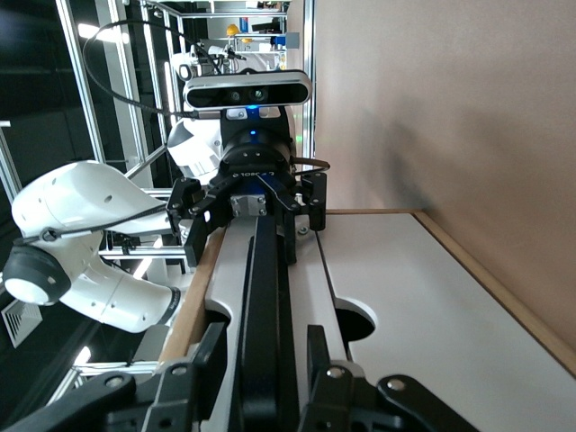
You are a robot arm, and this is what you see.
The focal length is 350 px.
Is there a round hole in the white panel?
Yes, there is.
does the bar seen at [267, 297] exceed 40 cm in distance from the camera
Return JSON.
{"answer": false}
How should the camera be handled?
Gently, without touching its lenses.
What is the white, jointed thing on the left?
A robot arm.
Which one is less deep in the scene, pixel [387, 232] or pixel [359, 357]? Return JSON.
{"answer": "pixel [359, 357]"}
How far does the camera sit from pixel [229, 418]? Use cm. Return JSON.
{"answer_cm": 13.2}
